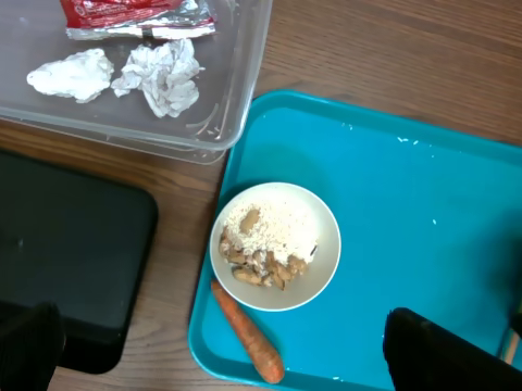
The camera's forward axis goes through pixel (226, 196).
Output the position of the red-and-silver foil wrapper minus the position of the fingertips, along camera axes x right, y down, z forward, in millimeters. -> -55, -185, 206
Compute the offset of the carrot from the fingertips (where they meet when closed) in the camera frame, x right, y down, z forward, in millimeters. -> 42, 129, 256
